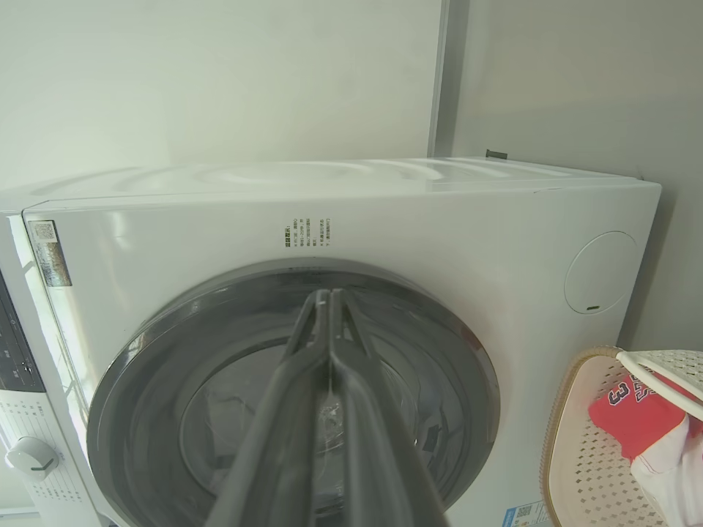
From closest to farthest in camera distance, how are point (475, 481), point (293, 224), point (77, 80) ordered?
point (293, 224), point (475, 481), point (77, 80)

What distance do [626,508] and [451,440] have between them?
258 mm

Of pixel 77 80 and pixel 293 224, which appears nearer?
pixel 293 224

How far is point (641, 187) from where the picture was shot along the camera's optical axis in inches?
17.10

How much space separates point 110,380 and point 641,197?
2.089 feet

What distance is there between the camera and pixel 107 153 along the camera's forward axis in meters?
0.846

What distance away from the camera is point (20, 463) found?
427mm

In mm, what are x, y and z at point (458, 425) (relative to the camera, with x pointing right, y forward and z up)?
(139, 451, -209)

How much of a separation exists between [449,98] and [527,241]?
65.7 cm

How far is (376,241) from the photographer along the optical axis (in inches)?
15.57

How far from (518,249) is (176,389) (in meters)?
0.423

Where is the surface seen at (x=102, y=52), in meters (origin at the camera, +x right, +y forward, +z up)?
(-0.534, 0.787, 0.455)

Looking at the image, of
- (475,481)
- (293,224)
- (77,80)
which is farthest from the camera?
(77,80)

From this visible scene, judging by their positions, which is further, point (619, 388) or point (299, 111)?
point (299, 111)

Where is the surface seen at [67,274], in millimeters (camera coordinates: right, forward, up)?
(-285, 354, -10)

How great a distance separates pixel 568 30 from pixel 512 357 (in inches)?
22.14

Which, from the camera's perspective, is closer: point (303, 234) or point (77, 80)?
point (303, 234)

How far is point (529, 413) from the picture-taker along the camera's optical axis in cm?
50.0

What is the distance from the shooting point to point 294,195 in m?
0.374

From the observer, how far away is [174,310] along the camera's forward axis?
0.354 meters

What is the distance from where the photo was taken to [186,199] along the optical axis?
36.0 cm

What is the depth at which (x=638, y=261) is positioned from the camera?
0.459 metres

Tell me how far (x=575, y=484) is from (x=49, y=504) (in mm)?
740
